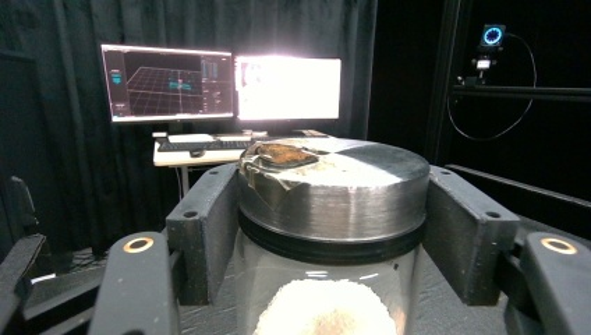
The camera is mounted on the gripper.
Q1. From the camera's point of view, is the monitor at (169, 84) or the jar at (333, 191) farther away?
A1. I'd go with the monitor.

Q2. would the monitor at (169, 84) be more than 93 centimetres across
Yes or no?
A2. No.

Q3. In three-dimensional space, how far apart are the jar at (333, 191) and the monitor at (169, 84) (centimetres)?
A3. My estimate is 183.7 centimetres.

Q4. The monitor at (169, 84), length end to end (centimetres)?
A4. I make the monitor at (169, 84) about 66.6 centimetres.

